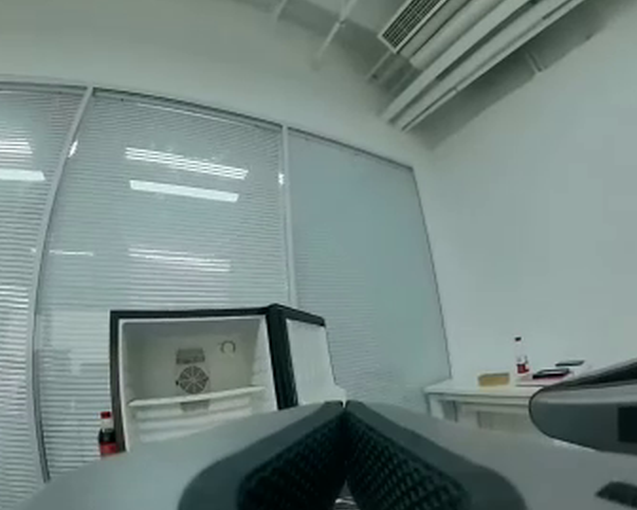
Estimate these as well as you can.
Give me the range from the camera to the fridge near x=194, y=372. 83.1cm
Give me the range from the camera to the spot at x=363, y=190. 170.4cm
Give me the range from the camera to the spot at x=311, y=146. 160.9cm
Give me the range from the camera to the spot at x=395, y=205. 180.6cm
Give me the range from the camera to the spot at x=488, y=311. 163.5cm
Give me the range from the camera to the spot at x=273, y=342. 72.8cm
